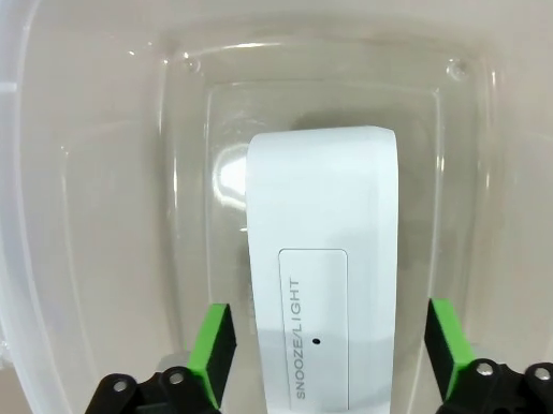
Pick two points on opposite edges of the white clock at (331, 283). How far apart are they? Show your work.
True size ~ 4.6 cm
Edges: (251, 283), (395, 283)
Apparent size = 395 - 251 = 144 px
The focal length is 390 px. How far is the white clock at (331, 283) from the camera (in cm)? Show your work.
Distance from the camera = focal length * true size / apparent size = 390 * 4.6 / 144 = 12.5 cm
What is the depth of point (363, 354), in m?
0.126
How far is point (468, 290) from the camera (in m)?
0.195
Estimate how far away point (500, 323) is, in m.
0.182
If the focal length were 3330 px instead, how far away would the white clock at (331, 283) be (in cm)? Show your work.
Distance from the camera = focal length * true size / apparent size = 3330 * 4.6 / 144 = 106.4 cm
